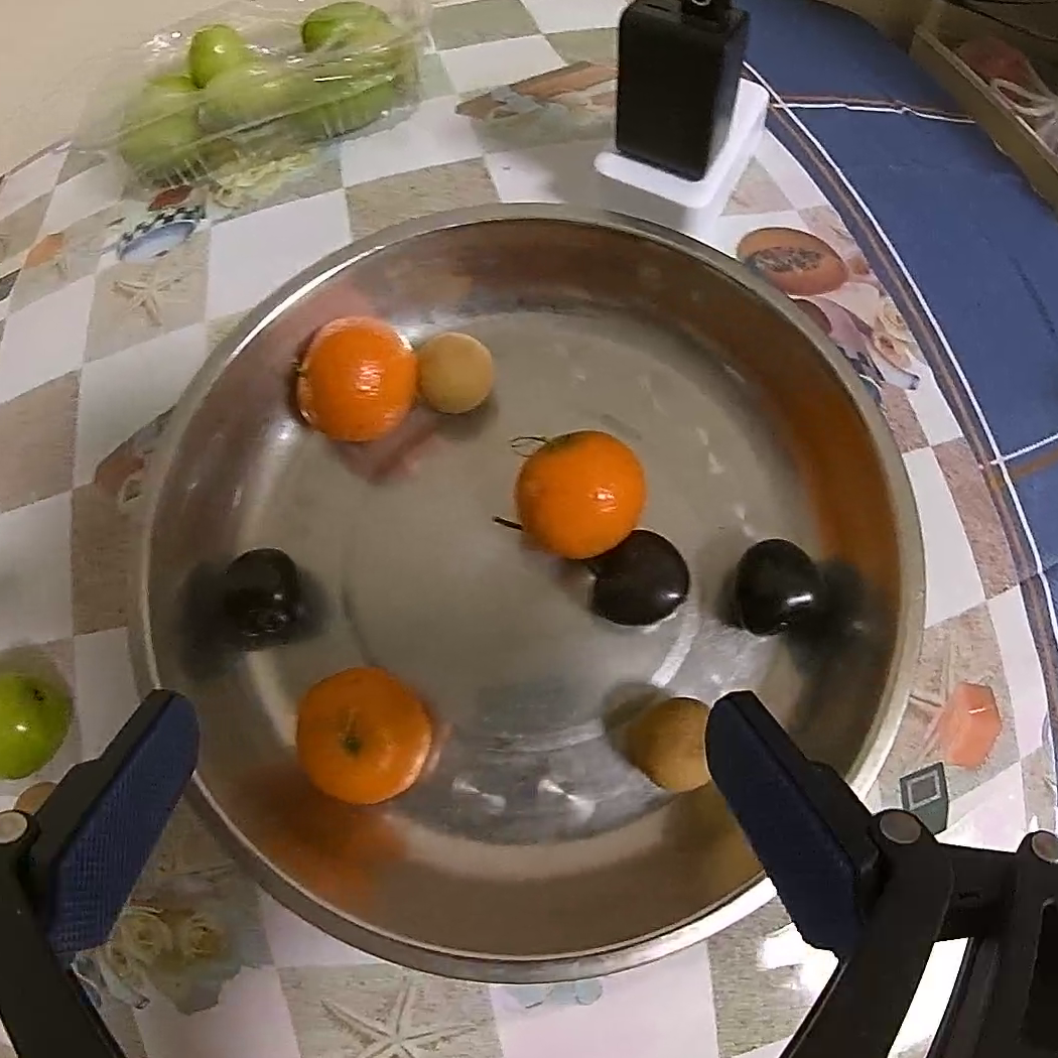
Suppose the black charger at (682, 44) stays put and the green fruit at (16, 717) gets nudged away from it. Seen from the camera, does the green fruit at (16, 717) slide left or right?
left

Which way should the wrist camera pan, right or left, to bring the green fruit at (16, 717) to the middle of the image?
left

